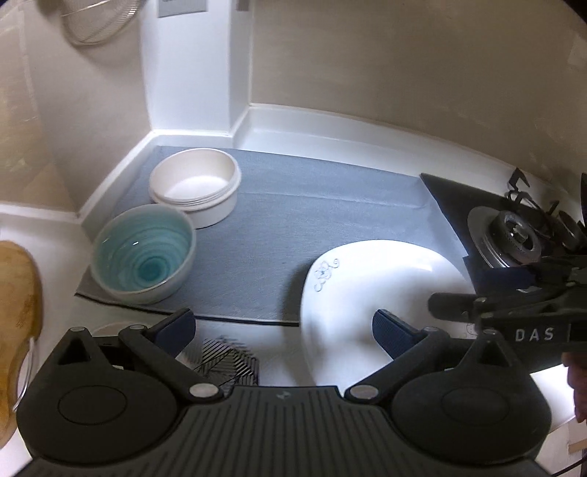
The camera sees the spot at pixel x=86, y=66 at a depth of 0.202 m.
The z-distance from the camera to the spot at pixel x=341, y=322 is 0.247 m.
The z-distance from the camera to the spot at pixel x=314, y=225 is 0.357 m.
The estimated depth of the spot at pixel x=278, y=9 from the camera is 0.354 m.
